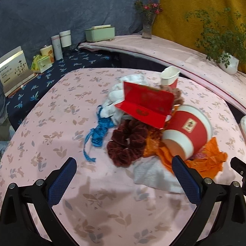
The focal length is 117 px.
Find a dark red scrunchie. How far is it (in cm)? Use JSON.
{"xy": [126, 143], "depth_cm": 18.8}
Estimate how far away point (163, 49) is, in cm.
59.3
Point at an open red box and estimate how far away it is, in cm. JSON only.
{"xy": [145, 106], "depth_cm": 21.2}
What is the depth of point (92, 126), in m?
0.24
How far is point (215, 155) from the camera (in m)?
0.16
